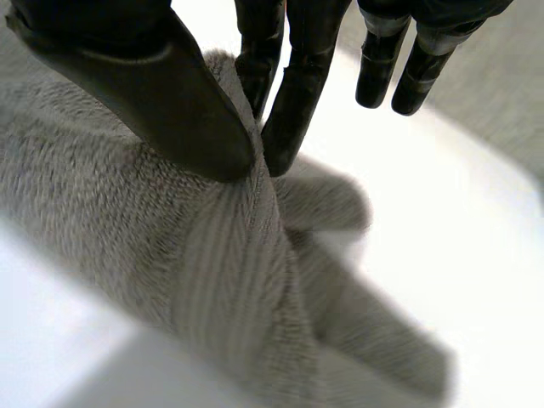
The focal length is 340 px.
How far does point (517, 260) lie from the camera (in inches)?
13.08

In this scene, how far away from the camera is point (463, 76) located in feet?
1.851

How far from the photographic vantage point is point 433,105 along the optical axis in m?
0.605

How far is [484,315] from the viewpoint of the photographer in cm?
25.2

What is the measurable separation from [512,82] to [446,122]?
0.359ft

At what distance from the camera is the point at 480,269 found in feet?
0.950

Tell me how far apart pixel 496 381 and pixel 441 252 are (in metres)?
0.099

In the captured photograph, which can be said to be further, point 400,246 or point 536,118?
point 536,118

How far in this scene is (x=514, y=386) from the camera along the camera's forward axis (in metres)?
0.218

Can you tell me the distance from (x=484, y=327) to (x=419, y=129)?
32.5cm

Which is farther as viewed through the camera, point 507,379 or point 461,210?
point 461,210

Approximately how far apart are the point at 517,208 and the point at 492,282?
204 millimetres

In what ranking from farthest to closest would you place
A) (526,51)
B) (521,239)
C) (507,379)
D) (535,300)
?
(526,51) > (521,239) > (535,300) > (507,379)

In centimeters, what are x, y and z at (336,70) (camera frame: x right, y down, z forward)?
(11.0, -21.6, 55.0)

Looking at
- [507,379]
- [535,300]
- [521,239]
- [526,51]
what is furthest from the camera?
[526,51]

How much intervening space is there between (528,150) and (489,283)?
0.410 meters

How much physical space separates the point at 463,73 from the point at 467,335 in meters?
0.492

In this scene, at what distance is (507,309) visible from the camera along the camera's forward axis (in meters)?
0.269

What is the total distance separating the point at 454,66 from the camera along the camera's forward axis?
565mm

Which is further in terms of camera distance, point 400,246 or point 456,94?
point 456,94

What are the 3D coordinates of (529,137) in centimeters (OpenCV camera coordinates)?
(43.5, -10.7, 55.5)

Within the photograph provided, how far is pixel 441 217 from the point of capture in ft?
1.044

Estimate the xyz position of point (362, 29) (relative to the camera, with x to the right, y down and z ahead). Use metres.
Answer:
(0.170, -0.314, 0.607)
